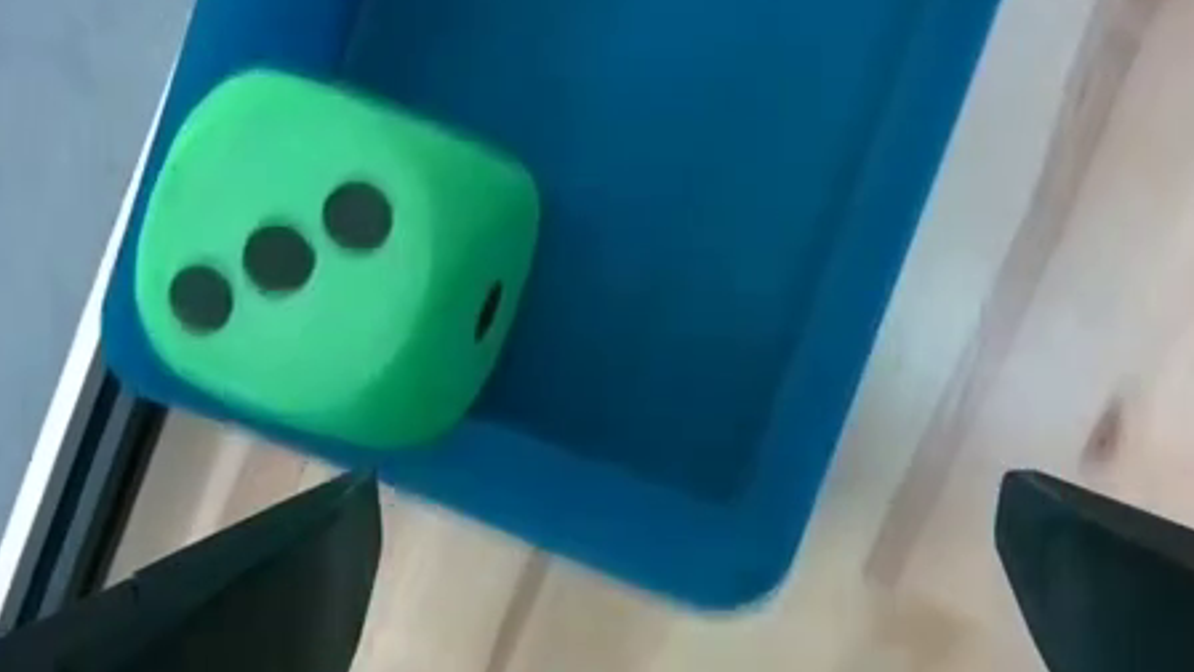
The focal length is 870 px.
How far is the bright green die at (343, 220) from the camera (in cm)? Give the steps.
Actual size ~ 7.9 cm
Edges: (280, 421), (381, 101)
Size in pixels = sqrt((381 - 280)**2 + (421 - 101)**2) = 336 px
Distance = focal length * actual size / size in pixels = 870 * 7.9 / 336 = 20.5 cm
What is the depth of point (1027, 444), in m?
0.258
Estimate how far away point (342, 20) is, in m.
0.262
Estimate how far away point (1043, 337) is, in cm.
25.6
